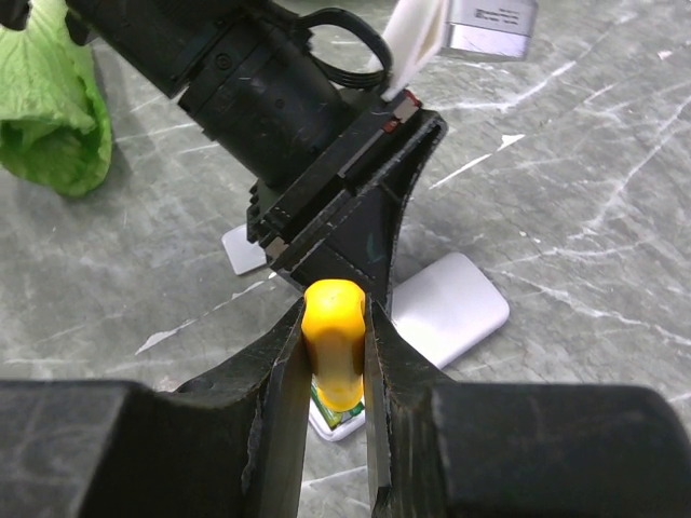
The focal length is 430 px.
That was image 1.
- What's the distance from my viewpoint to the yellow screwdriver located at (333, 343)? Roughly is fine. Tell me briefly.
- 112 mm, roughly.
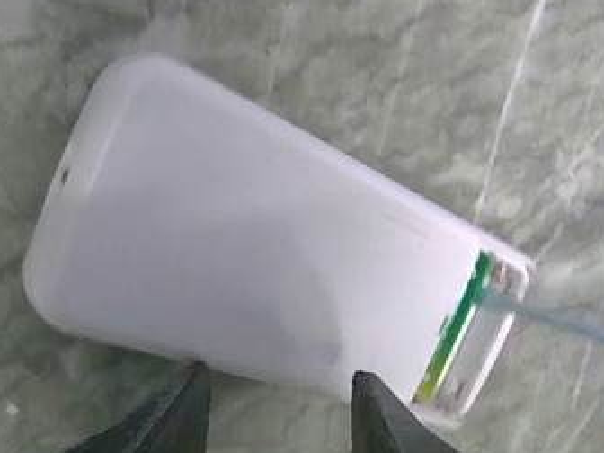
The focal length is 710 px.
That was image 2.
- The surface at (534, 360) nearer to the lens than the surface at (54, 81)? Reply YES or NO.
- NO
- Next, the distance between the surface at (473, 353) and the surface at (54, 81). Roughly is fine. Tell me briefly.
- Roughly 143 mm.
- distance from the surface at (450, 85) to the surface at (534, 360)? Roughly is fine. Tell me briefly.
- My estimate is 102 mm.
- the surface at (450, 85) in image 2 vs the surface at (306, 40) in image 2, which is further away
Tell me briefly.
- It would be the surface at (450, 85) in image 2.
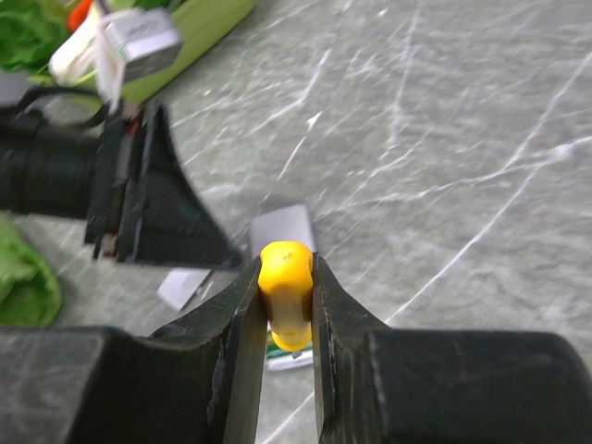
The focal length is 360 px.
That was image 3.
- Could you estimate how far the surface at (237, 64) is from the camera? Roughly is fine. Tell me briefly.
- 505 mm or so.
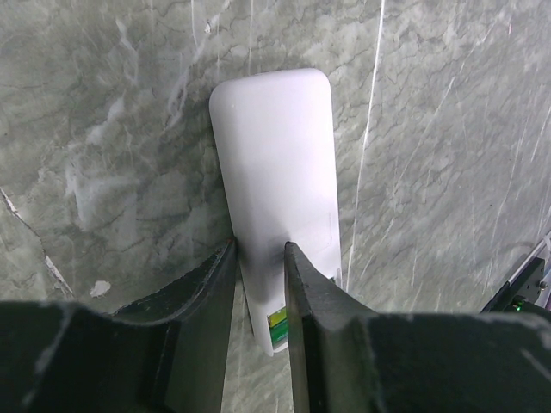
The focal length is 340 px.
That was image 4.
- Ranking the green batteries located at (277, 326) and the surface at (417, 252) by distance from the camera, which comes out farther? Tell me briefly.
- Farther: the surface at (417, 252)
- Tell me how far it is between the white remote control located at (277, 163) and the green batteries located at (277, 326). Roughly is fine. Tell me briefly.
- 81 mm
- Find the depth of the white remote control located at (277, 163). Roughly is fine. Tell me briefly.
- Somewhere near 136 mm.
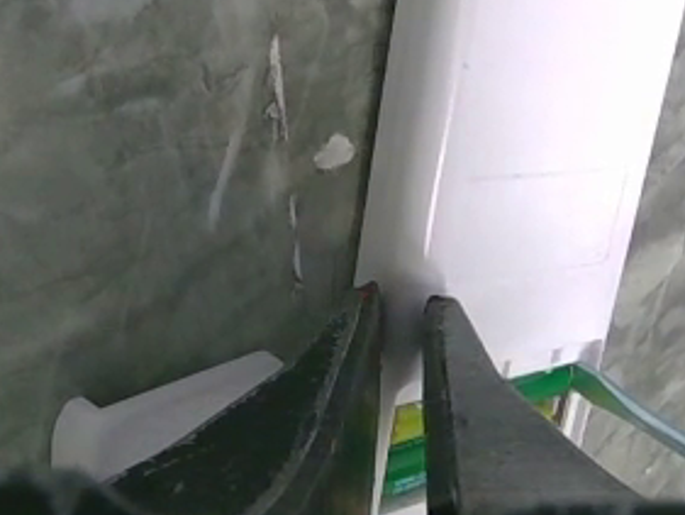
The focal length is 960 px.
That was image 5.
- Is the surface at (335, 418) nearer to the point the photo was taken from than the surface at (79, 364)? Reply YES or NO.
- YES
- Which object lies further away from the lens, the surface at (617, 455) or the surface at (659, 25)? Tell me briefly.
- I'd go with the surface at (617, 455).
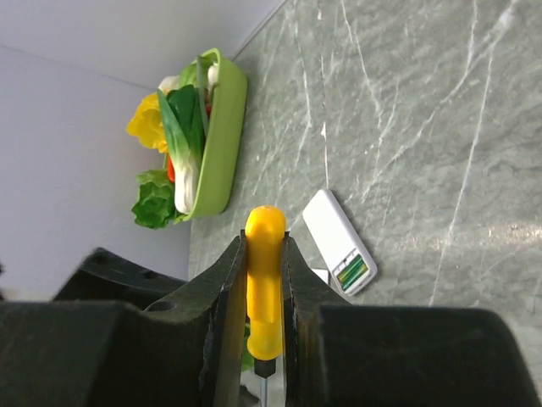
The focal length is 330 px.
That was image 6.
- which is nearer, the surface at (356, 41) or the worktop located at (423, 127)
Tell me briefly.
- That would be the worktop located at (423, 127).
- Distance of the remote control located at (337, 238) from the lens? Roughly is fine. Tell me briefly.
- Maybe 395 mm.
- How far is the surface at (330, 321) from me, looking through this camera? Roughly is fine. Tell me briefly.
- 34 mm or so.
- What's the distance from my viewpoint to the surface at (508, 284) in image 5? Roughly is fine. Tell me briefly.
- Maybe 160 mm.
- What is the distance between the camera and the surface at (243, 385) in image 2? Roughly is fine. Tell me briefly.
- Depth: 173 mm.
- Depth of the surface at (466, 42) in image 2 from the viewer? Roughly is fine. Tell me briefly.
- The surface at (466, 42) in image 2 sits about 186 mm away.
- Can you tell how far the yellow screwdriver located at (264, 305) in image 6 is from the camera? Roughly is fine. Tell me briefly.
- It's about 153 mm away.
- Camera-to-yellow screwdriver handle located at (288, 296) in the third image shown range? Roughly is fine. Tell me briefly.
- Roughly 115 mm.
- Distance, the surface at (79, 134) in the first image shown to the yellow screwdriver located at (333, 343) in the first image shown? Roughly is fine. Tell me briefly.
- Best guess: 327 mm.
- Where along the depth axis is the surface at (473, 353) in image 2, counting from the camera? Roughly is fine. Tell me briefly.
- Its depth is about 215 mm.
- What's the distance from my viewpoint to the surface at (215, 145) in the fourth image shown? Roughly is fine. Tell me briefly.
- The depth is 139 mm.
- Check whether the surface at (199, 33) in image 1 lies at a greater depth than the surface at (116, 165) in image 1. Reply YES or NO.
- NO
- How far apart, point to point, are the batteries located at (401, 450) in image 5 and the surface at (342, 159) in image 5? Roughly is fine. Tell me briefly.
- Around 50 mm, point to point.
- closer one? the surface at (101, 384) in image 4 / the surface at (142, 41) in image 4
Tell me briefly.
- It's the surface at (101, 384) in image 4.
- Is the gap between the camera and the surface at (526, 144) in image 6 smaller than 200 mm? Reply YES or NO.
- NO
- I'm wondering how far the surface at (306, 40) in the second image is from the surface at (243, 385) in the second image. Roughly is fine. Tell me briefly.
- They're about 83 mm apart.
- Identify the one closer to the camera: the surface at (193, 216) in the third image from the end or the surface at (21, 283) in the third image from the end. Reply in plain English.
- The surface at (21, 283) in the third image from the end, it seems.
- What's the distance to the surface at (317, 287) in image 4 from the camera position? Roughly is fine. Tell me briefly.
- 92 mm, roughly.
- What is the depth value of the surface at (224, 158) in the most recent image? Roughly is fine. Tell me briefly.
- I'd say 649 mm.
